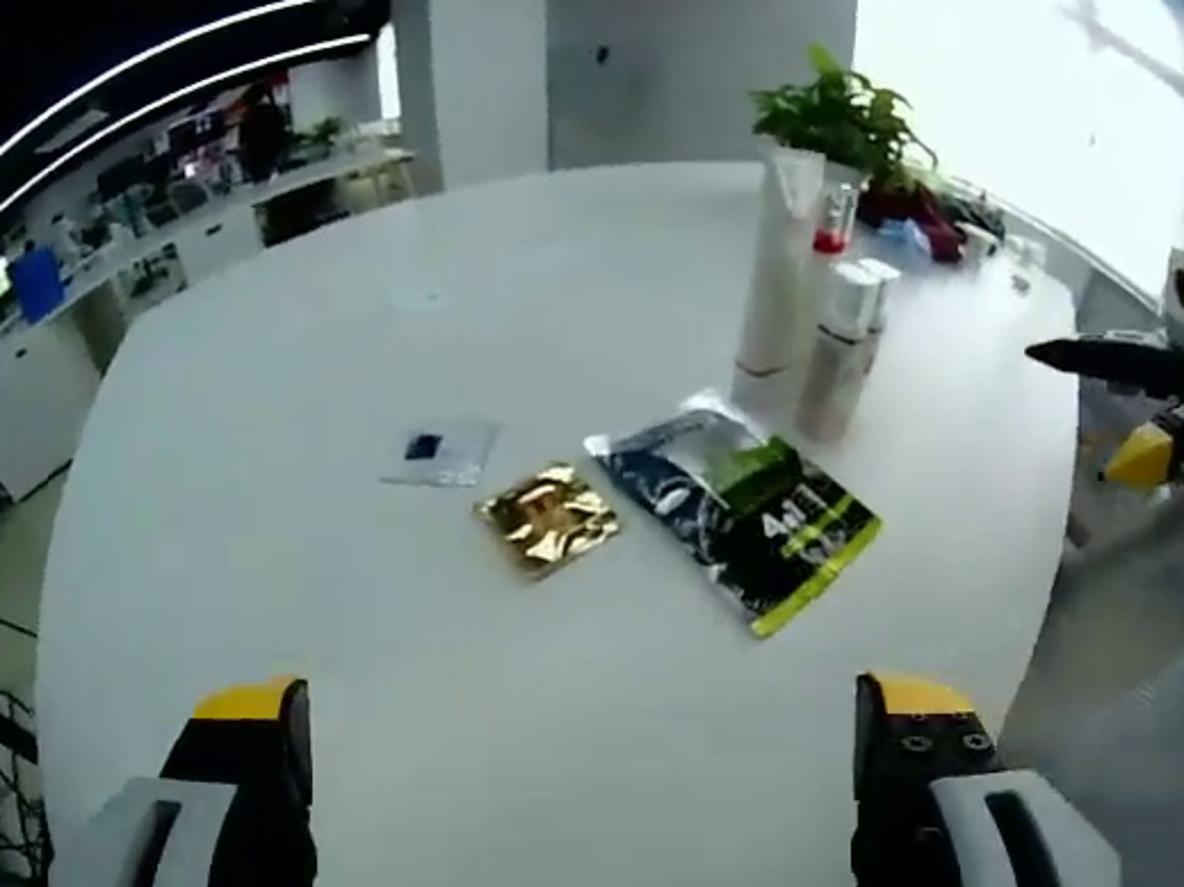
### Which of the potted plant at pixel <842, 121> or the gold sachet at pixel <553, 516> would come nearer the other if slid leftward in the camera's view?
The potted plant

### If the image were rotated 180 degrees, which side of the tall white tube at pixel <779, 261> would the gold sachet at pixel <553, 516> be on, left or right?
Right

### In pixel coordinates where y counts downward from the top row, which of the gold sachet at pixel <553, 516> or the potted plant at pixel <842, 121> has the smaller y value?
The potted plant

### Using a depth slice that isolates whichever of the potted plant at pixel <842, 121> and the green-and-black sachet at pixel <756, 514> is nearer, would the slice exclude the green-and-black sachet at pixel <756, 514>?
No

